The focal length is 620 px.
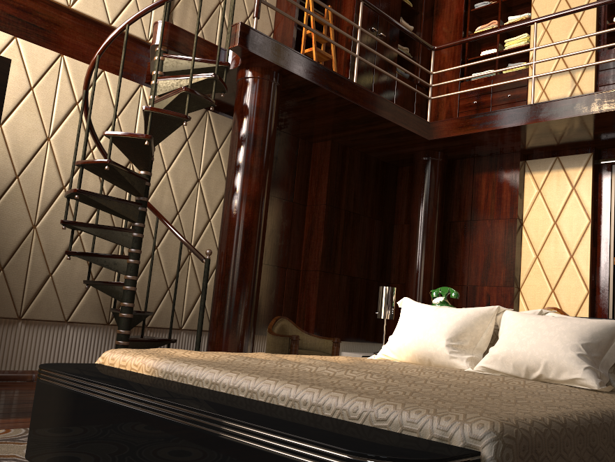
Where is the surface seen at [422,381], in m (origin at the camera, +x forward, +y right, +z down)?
(1.68, 0.31, 0.41)

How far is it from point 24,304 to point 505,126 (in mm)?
3768

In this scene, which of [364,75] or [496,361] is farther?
[364,75]

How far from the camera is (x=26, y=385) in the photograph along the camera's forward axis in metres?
3.74

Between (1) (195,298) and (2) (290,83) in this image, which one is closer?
(2) (290,83)

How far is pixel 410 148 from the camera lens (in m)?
5.76

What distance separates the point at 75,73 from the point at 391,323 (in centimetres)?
371

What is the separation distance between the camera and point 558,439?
4.09ft

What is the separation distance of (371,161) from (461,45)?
156cm

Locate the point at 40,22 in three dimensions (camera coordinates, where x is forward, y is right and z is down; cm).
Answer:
(419, -179, -140)

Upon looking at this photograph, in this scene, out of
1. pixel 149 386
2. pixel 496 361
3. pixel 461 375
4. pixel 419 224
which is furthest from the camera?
pixel 419 224

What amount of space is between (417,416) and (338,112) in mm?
3984

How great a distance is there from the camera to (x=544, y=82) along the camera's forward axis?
558 centimetres

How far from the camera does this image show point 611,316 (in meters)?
4.99

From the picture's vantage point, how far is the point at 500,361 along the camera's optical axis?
90.3 inches

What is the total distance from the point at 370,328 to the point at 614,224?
2.38 m

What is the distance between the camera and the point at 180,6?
4879 millimetres

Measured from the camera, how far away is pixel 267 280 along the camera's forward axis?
5.42 m

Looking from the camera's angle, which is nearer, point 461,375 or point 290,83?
point 461,375

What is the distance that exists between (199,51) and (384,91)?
233 cm

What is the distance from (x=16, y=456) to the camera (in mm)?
2053

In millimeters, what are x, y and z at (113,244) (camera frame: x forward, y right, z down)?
(4408, -1371, 94)

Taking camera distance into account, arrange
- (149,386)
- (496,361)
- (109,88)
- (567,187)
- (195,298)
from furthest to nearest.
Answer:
(567,187) → (195,298) → (109,88) → (496,361) → (149,386)
